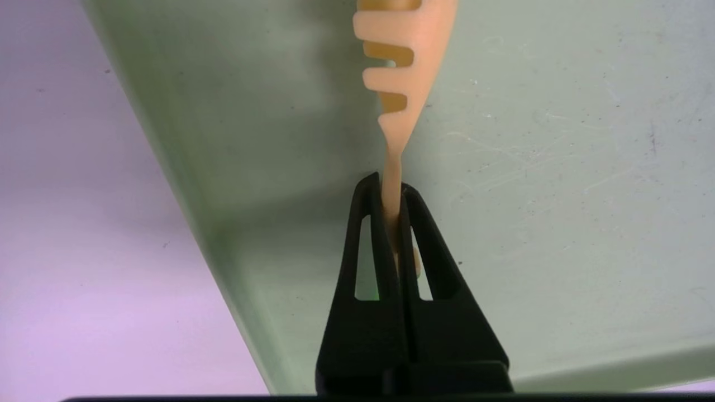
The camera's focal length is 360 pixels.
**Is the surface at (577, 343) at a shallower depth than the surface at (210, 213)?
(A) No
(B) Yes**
A

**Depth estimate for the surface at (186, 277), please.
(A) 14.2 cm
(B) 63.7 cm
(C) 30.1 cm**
A

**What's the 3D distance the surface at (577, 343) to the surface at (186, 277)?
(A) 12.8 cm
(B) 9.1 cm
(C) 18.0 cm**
C

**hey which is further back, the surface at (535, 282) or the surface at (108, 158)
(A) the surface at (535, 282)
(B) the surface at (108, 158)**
A

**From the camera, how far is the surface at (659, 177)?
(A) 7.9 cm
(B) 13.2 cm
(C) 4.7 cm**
B

